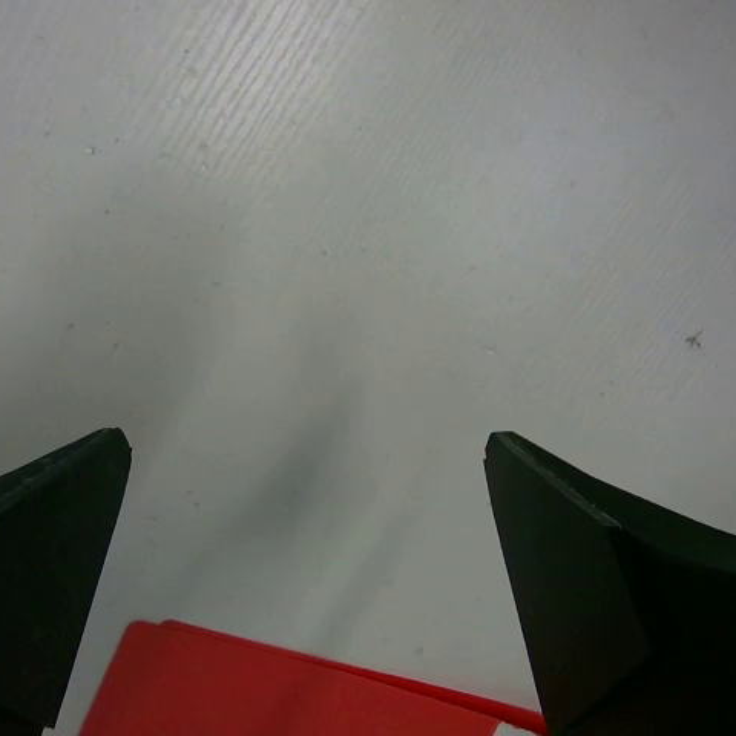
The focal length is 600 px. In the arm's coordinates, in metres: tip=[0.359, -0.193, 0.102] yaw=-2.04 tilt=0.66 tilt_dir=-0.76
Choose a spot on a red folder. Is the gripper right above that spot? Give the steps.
Red folder: at (180, 678)
Where the gripper would land: (261, 354)
Offset right in the image ~ -0.044 m
Offset up in the image ~ -0.152 m
Image right, in the arm's axes = (cos(yaw), sin(yaw)) = (cos(-2.04), sin(-2.04)) = (-0.452, -0.892)
Image up, in the arm's axes = (-sin(yaw), cos(yaw)) = (0.892, -0.452)
Move = offset right * image right + offset up * image up = -0.044 * (-0.452, -0.892) + (-0.152) * (0.892, -0.452) = (-0.116, 0.108) m
Goal = tip + move = (0.359, -0.193) + (-0.116, 0.108) = (0.243, -0.085) m
Length of the move = sqrt((-0.116)**2 + 0.108**2) = 0.158 m
Lined up (within 0.02 m)? 0.158 >= 0.02, so no
